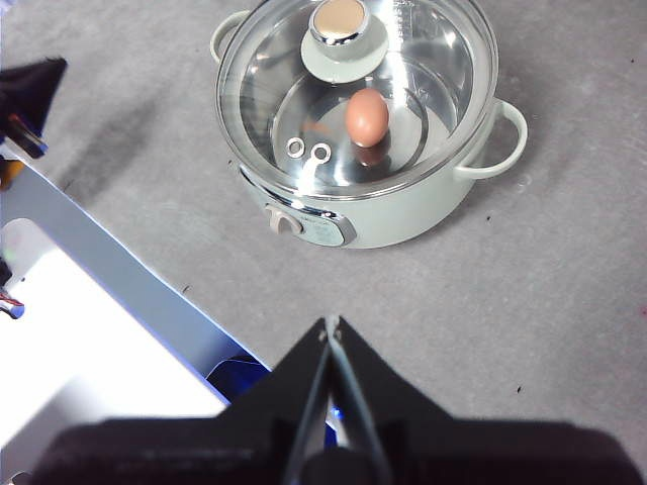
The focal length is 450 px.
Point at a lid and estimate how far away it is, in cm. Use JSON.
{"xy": [294, 91], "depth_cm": 49.9}
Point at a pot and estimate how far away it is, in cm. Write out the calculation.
Position in the image: (404, 216)
Opposite edges: (219, 124), (527, 124)
Apparent size = 527 − 219 = 308 px
True size ≈ 25.5 cm
Depth = focal length × true size / apparent size = 450 × 25.5 / 308 = 37.3 cm
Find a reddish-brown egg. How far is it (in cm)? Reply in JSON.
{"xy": [366, 115], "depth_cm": 37.9}
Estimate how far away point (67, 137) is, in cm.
59.8
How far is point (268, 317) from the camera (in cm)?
47.2
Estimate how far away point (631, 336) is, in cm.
40.7
